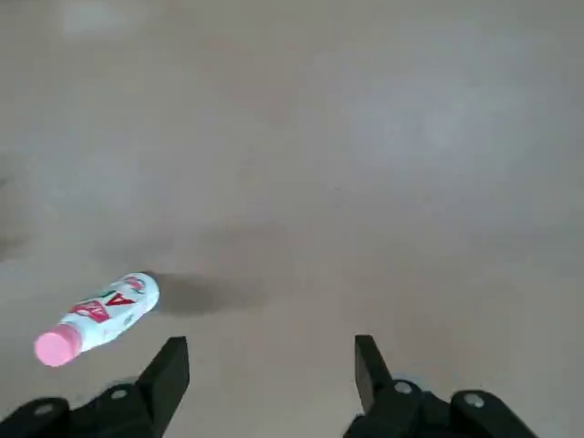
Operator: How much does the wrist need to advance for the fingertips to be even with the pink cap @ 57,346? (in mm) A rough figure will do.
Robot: 202 mm
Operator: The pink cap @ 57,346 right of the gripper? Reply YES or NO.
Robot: NO
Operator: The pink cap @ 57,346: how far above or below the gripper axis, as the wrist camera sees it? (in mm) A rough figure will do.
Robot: 102 mm down
